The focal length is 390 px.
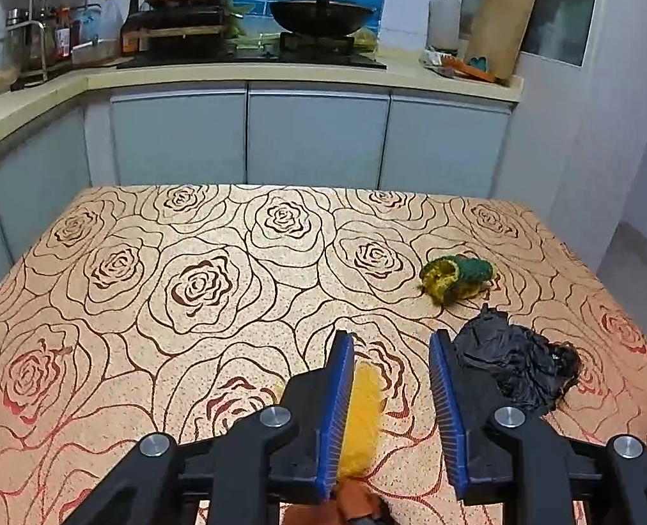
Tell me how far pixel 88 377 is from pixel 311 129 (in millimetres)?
843

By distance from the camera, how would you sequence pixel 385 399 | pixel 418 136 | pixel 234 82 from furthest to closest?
pixel 418 136, pixel 234 82, pixel 385 399

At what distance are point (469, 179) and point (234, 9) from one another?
3.381 feet

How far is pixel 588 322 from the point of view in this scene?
314 millimetres

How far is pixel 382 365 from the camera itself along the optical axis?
27.8 cm

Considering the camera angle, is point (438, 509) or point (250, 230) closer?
point (438, 509)

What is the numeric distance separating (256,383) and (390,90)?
2.884 feet

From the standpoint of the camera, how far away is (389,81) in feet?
3.006

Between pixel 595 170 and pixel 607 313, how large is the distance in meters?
0.716

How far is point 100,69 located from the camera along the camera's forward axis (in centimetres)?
85.8

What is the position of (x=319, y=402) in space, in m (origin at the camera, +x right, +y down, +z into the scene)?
(-0.001, 0.031, 0.084)

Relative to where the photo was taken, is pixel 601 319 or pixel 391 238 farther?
pixel 391 238

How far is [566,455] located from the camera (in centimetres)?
5.7

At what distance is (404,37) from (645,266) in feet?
5.811

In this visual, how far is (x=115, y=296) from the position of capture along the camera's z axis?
319 mm

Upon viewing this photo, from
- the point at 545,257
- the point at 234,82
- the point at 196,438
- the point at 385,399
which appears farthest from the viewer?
the point at 234,82

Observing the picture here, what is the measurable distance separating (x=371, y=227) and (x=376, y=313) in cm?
14.9

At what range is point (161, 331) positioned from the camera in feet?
0.954

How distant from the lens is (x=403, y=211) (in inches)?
18.94

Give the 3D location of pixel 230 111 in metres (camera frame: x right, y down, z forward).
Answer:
(-0.239, -0.366, 0.906)

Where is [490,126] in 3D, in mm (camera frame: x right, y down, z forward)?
(472, -396, 1017)

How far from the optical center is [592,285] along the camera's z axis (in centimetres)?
36.5

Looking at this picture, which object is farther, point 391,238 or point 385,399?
point 391,238
